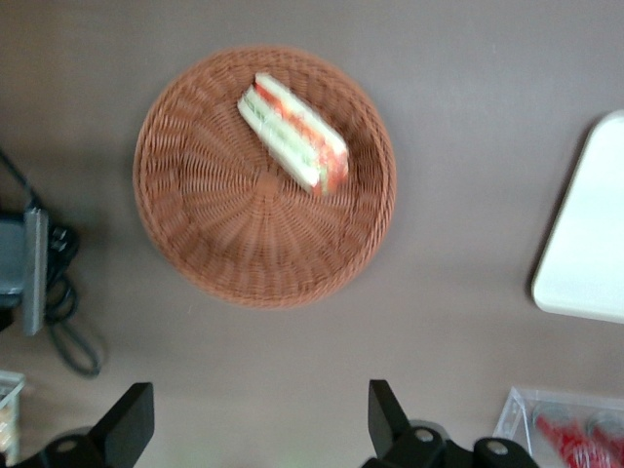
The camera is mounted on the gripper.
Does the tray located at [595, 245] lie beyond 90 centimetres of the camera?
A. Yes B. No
B

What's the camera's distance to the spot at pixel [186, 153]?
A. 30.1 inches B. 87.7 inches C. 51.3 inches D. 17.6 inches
D

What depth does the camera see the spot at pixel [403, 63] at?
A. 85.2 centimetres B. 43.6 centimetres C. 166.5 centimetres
B

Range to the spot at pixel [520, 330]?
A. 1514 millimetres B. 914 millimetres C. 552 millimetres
C

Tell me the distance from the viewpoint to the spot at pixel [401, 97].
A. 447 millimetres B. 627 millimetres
A

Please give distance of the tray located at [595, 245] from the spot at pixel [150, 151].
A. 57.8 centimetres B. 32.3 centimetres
A

